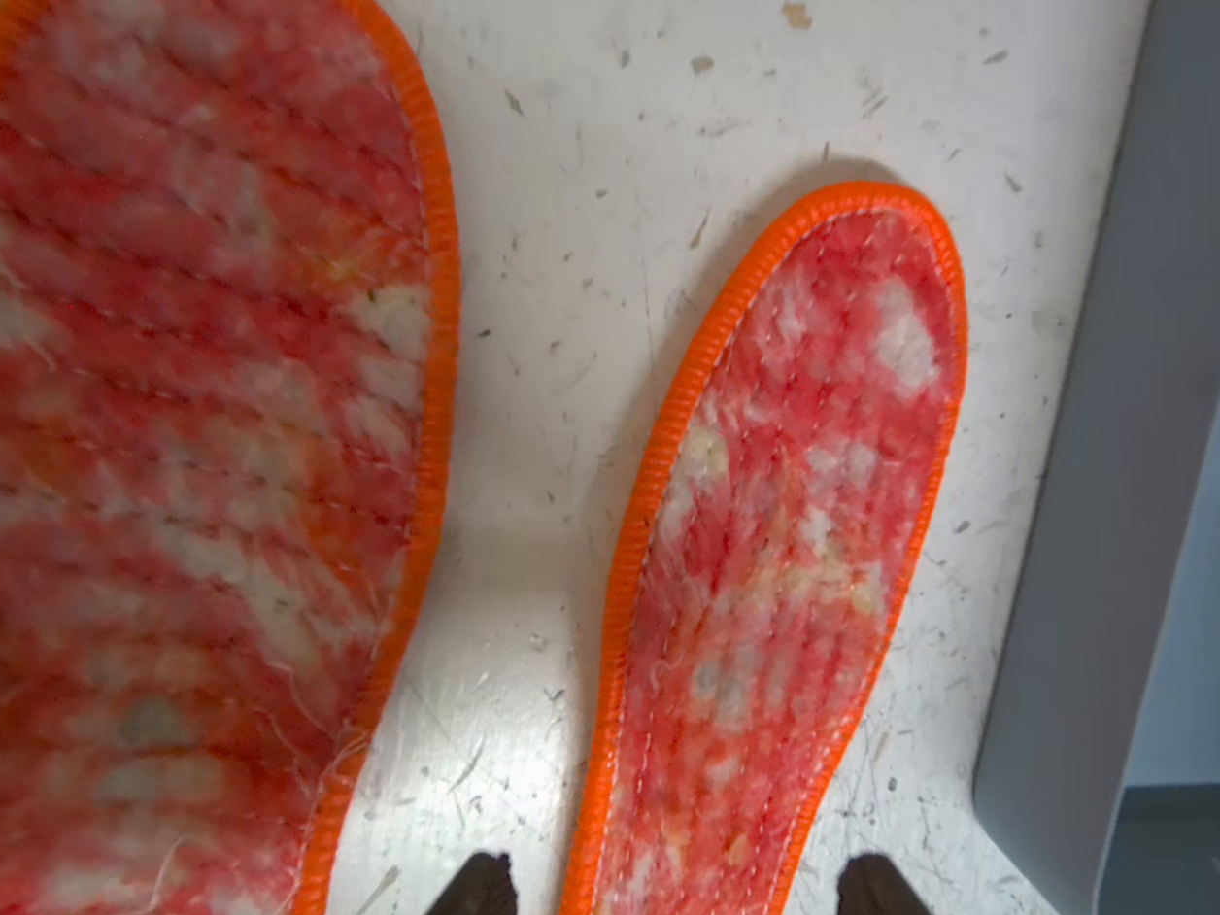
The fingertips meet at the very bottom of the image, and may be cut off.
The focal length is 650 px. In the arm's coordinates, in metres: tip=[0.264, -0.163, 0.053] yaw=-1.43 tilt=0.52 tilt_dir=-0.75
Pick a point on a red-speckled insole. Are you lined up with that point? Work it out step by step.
Red-speckled insole: at (784, 502)
Where the gripper would land: (600, 753)
Error right in the image ≈ 0.041 m
Error up in the image ≈ 0.047 m
Image right, in the arm's axes = (cos(yaw), sin(yaw)) = (cos(-1.43), sin(-1.43)) = (0.140, -0.990)
Image up, in the arm's axes = (-sin(yaw), cos(yaw)) = (0.990, 0.140)
Move = error right * image right + error up * image up = 0.041 * (0.140, -0.990) + 0.047 * (0.990, 0.140) = (0.052, -0.034) m
New position = tip + move = (0.264, -0.163) + (0.052, -0.034) = (0.316, -0.197) m
Length of the move = sqrt(0.052^2 + (-0.034)^2) = 0.062 m
Lined up (within 0.02 m)? 0.062 >= 0.02, so no
